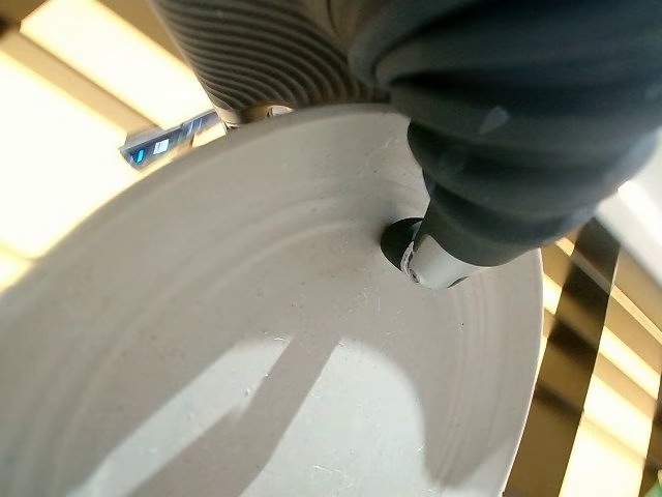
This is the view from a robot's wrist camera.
Input: Depth estimate for the spot at pixel (216, 90), please. In inches, please.
Output: Around 4 inches.
Input: Depth estimate for the spot at pixel (272, 466), please. In inches, please.
Output: Around 5 inches.
Input: Depth estimate for the spot at pixel (69, 343), please. In inches, please.
Output: Around 3 inches.
Input: Depth estimate for the spot at pixel (369, 412), please. In inches, please.
Output: Around 6 inches.
Input: Depth estimate for the spot at pixel (302, 140), please. In inches, please.
Output: Around 3 inches.
